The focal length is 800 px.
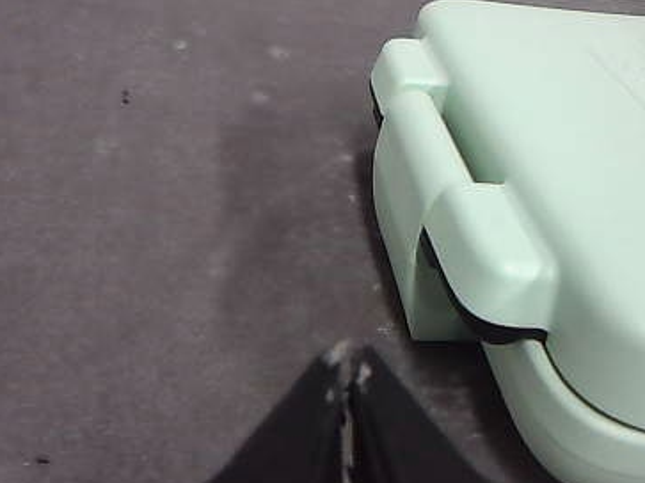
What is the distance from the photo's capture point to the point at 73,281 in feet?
1.063

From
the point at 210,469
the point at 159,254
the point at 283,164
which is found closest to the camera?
the point at 210,469

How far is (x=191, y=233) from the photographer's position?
0.359 metres

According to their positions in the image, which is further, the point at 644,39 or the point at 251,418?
the point at 644,39

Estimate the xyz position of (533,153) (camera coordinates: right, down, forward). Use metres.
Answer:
(0.072, -0.030, 0.273)

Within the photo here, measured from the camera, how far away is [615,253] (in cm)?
23.1

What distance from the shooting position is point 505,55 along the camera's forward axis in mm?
343

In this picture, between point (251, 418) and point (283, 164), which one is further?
point (283, 164)

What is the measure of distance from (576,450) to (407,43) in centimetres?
20.2

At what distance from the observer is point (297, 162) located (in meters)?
0.422

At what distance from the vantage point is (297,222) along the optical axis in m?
0.378

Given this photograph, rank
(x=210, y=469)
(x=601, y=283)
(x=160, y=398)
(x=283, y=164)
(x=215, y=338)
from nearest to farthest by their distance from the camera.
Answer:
(x=601, y=283)
(x=210, y=469)
(x=160, y=398)
(x=215, y=338)
(x=283, y=164)

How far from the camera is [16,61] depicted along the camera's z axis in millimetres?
475

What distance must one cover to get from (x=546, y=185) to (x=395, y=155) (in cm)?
7.6

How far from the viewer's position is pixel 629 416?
22.0cm

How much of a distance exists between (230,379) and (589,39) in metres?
0.226

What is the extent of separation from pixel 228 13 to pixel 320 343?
13.65 inches

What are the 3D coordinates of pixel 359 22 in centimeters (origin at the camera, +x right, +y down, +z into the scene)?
(2.8, -16.7, 60.4)

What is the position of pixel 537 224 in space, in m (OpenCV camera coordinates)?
(0.066, -0.005, 0.247)

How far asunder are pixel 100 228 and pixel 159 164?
60 mm

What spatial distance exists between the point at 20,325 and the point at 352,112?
9.56 inches

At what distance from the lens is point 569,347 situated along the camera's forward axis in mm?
228
